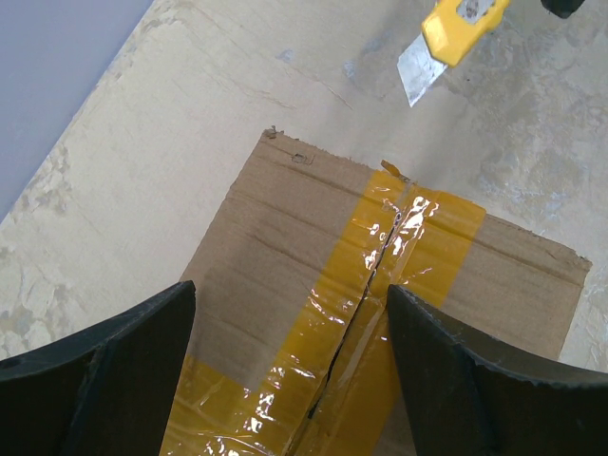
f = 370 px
### Does the left half of the photo contain more or less of the yellow utility knife at [457, 23] than the right half? Return JSON.
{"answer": "less"}

### Scanning the photo from its right edge to its left, does the centre come after or before the yellow utility knife at [457, 23]? Return JSON.
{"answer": "after"}

